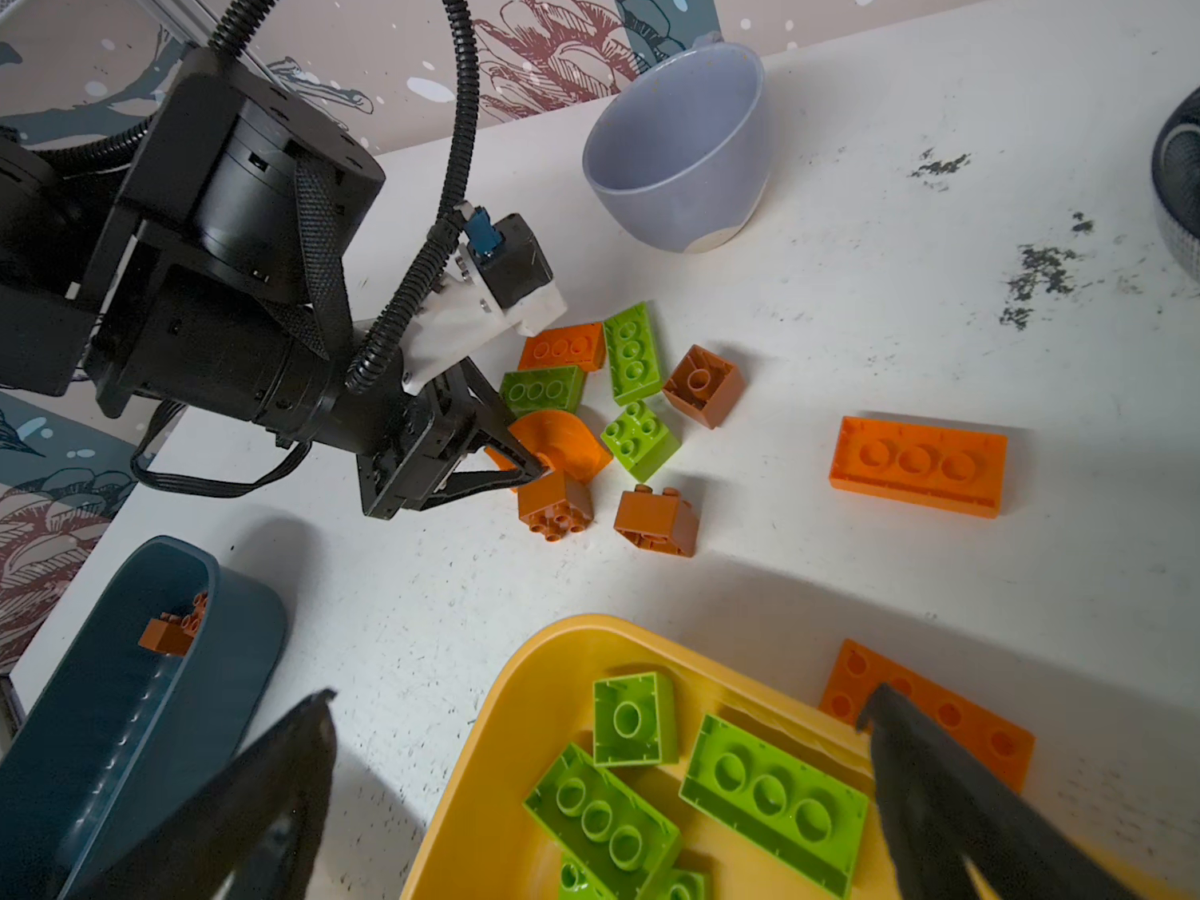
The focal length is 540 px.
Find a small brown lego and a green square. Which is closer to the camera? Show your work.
Small brown lego: pixel (656, 522), depth ≈ 25.8 cm
Green square: pixel (635, 702), depth ≈ 23.4 cm
Compare the depths: 23.4 < 25.8
Answer: green square
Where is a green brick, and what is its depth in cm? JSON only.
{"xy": [794, 811], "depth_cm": 19.7}
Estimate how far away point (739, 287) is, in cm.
34.2
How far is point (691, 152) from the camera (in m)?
0.384
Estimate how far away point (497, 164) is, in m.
0.575
